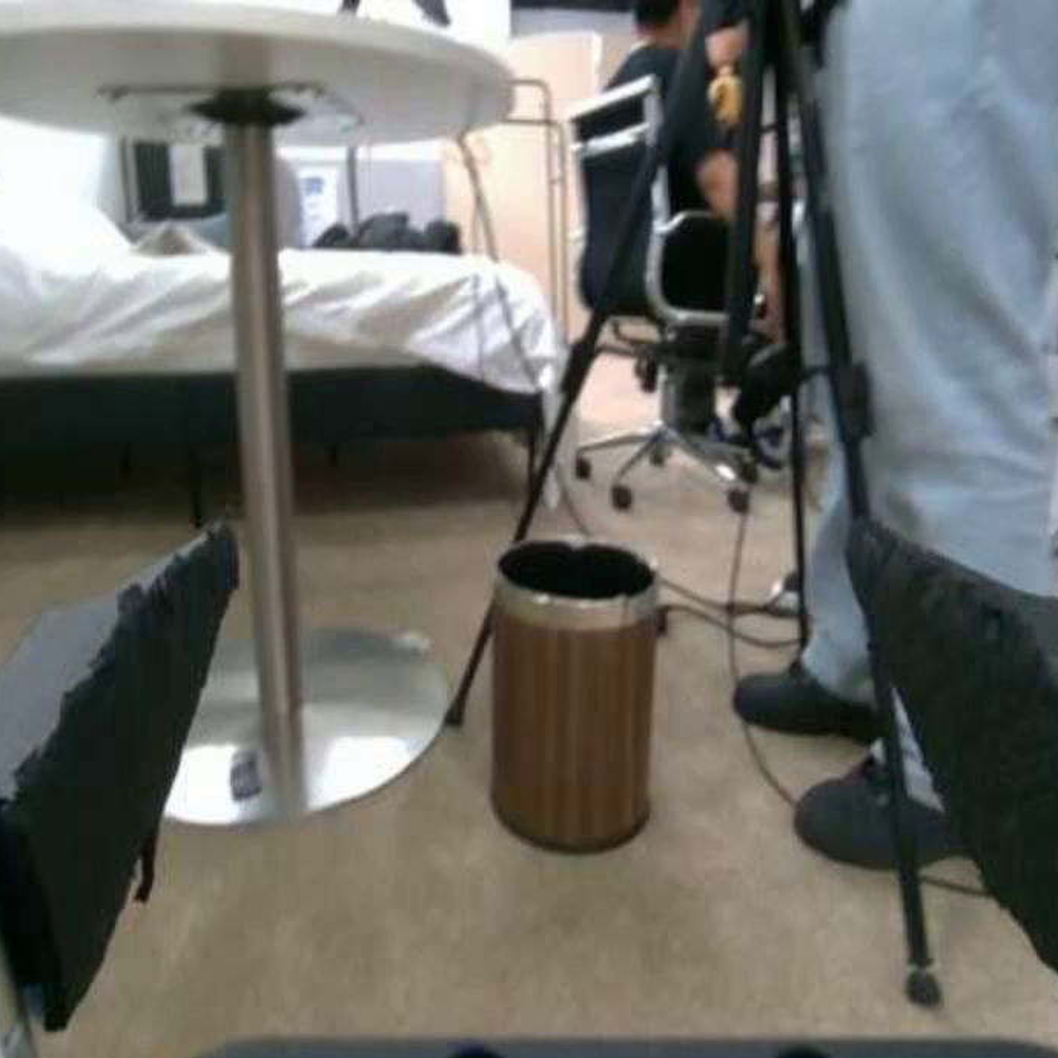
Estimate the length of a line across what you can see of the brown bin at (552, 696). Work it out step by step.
True size ≈ 19.1 cm
Edge pixels: (494, 696), (652, 697)
Size in the image = √((652 - 494)² + (697 - 696)²) = 158 px
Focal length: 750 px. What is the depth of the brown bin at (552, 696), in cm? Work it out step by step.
Distance = focal length × true size / size in the image = 750 × 19.1 / 158 = 90.7 cm
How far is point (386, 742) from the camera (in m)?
1.11
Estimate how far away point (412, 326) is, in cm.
206.3
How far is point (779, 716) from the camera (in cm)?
113.0
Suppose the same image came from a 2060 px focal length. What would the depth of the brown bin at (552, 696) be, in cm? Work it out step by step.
Distance = focal length × true size / size in the image = 2060 × 19.1 / 158 = 249.0 cm
